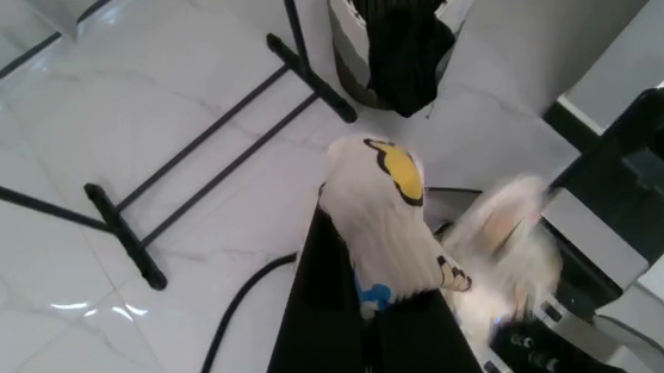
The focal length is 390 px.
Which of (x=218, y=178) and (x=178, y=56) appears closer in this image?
(x=218, y=178)

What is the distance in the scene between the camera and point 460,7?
2.594 feet

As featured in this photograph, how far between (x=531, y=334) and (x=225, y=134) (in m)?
0.95

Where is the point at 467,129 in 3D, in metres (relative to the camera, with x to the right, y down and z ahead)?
(0.377, -0.158, 1.094)

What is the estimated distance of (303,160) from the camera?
1.11m

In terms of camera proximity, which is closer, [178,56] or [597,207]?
[597,207]

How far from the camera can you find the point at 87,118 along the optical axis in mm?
1227

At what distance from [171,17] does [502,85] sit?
1106 millimetres

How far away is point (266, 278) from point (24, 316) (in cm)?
70.2

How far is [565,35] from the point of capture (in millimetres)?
1160

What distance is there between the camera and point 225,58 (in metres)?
1.25

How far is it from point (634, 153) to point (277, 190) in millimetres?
797

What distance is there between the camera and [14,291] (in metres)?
1.05

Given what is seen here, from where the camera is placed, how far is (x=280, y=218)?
106.1 centimetres

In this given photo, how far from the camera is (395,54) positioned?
0.67 metres

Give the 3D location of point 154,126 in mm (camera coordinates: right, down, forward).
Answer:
(-556, -187, 1195)

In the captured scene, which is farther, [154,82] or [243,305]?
[154,82]

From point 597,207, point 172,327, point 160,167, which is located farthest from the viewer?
point 160,167

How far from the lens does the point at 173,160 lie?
114.6 cm

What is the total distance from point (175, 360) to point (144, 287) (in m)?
0.21

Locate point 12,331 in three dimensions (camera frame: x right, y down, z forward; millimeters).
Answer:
(-890, 405, 1017)

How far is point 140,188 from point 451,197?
873 mm

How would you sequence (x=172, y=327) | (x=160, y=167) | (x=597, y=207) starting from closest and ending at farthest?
(x=597, y=207) → (x=172, y=327) → (x=160, y=167)
